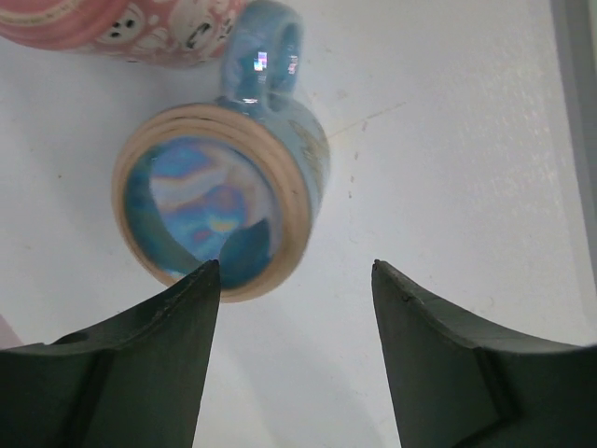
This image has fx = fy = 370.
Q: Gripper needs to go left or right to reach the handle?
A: Left
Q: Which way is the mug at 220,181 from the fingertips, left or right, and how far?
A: 2.8 cm left
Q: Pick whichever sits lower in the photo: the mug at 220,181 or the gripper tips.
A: The gripper tips
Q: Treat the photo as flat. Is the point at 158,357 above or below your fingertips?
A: Below
